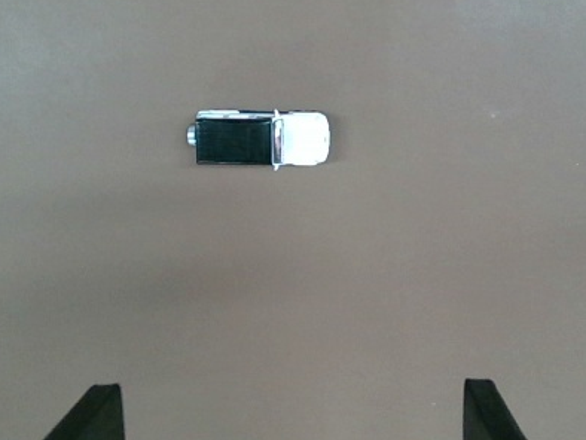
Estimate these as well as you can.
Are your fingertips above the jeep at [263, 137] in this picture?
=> No
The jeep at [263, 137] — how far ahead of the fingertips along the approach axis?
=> 379 mm
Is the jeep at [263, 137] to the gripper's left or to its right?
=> Left
